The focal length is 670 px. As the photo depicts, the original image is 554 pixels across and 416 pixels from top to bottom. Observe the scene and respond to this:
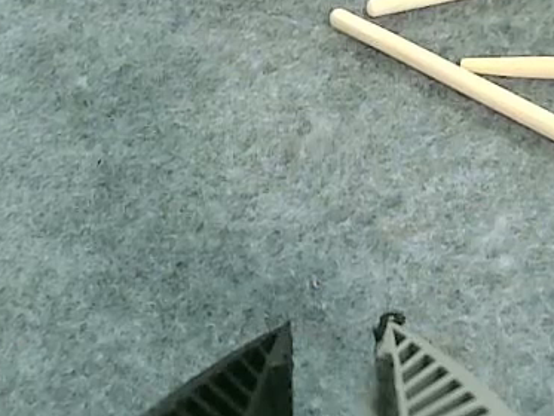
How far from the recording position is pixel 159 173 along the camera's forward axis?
0.194 meters

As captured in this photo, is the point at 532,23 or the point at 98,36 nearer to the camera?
the point at 532,23

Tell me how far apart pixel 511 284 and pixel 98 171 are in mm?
120

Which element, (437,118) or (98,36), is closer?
(437,118)

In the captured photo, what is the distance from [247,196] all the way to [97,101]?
2.36 inches

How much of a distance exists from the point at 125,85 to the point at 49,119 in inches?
1.02

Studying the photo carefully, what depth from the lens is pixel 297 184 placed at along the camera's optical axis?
7.12 inches

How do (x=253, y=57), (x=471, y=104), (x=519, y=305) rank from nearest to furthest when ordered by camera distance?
(x=519, y=305), (x=471, y=104), (x=253, y=57)

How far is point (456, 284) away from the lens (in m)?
0.160

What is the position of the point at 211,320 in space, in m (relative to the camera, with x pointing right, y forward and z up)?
(-0.017, 0.174, -0.029)

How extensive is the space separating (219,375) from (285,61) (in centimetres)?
10.7

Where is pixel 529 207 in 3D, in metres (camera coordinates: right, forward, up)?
(0.062, 0.162, 0.000)

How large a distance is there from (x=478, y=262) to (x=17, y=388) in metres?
0.126

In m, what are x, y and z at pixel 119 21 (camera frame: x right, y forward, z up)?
(-0.049, 0.217, 0.058)

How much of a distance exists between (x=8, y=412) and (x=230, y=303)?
0.218 feet

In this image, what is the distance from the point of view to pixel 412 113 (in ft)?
0.586

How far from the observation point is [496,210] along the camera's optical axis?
16.3 centimetres

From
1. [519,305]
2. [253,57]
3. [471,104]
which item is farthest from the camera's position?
[253,57]

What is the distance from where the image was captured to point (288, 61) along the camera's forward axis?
0.640 feet

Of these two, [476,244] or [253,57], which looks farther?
[253,57]

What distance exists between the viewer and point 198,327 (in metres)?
0.174

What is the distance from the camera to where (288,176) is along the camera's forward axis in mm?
183

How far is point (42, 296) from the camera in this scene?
0.624 ft
